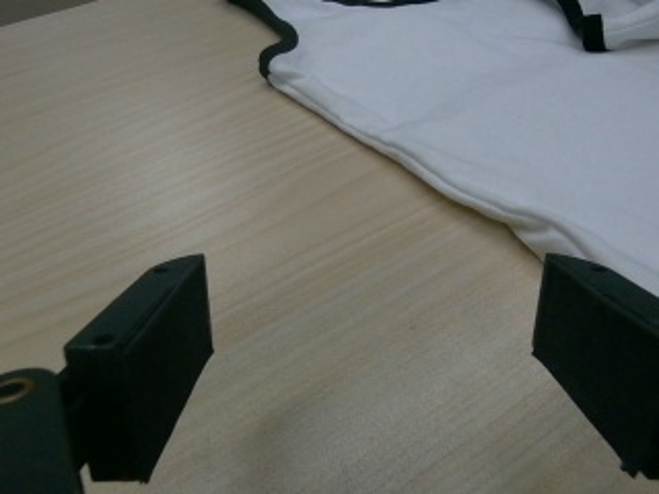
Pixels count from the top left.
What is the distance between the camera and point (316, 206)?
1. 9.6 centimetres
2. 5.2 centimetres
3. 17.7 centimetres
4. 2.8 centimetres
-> 3
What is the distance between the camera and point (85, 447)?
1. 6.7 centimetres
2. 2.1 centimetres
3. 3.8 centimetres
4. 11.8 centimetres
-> 1
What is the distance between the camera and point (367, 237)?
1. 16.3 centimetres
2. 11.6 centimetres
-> 1
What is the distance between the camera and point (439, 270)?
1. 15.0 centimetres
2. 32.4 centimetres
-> 1
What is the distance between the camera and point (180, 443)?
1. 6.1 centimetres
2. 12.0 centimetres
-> 2
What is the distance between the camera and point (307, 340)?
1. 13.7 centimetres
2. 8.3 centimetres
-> 1
